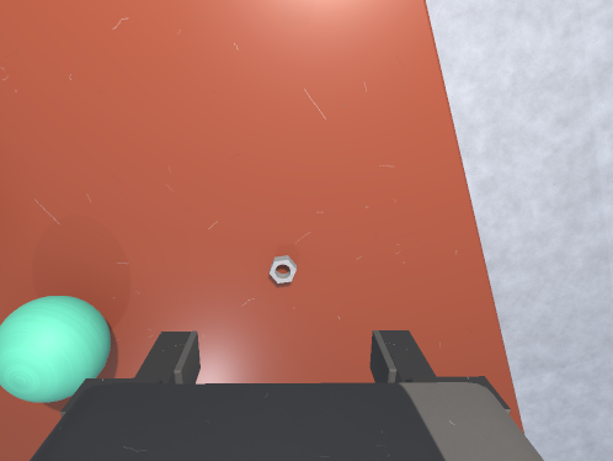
> In this image, which is closer: the point at x=448, y=372 or the point at x=90, y=75?
point at x=90, y=75
> Quick one: depth of the nut at x=282, y=276? Give it in mm. Just the number.
259
> Check: the ball at x=49, y=348 nearer than 160mm to camera?
no
> From the camera's point of view, which is nearer: the point at x=474, y=350 or the point at x=17, y=196?
point at x=17, y=196
